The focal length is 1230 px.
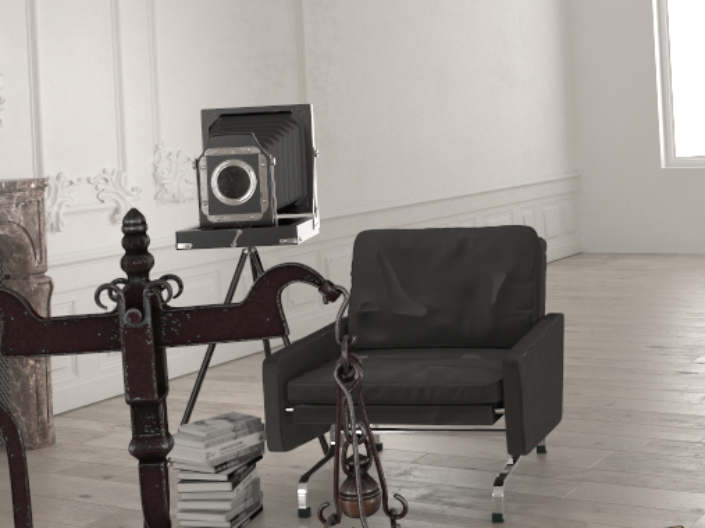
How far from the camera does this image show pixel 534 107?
11.4 metres

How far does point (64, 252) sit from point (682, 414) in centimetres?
327

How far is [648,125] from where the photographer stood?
11682 mm

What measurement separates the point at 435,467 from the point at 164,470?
416cm

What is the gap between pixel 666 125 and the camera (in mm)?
11737

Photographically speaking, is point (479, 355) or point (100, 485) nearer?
point (479, 355)

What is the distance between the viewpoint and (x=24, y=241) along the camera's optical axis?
5.85 metres

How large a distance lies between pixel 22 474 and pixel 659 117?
11125mm

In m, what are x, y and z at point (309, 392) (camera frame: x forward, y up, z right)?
(4.55, -0.45, -0.15)

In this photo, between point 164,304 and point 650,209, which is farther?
point 650,209

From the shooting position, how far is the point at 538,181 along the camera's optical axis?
37.2ft

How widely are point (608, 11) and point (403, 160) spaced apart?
3550 mm

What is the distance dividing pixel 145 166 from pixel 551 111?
5.55m

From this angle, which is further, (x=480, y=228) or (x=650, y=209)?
(x=650, y=209)

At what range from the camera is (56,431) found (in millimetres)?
6316

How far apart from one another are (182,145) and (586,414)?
2.97m

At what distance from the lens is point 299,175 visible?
5547 mm

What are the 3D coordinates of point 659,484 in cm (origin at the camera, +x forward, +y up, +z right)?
(471, -83, 117)

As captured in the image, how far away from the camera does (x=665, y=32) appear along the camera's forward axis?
38.0 ft

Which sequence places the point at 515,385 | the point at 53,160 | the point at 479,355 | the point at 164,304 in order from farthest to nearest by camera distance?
the point at 53,160, the point at 479,355, the point at 515,385, the point at 164,304

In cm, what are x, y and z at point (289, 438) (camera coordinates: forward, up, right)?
(469, -63, -22)

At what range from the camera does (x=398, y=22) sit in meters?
9.34

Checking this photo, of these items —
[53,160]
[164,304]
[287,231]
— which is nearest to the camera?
[164,304]
